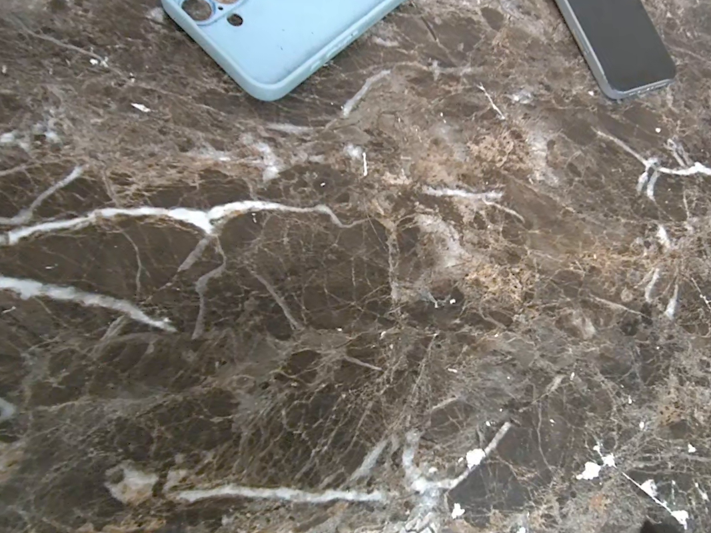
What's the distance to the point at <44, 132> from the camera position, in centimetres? It's 21.1 cm away.
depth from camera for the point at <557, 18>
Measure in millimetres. 305 mm or so.
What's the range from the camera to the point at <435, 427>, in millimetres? 198 mm from the camera.
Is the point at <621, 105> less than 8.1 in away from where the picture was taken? no
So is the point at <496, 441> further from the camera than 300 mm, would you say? no
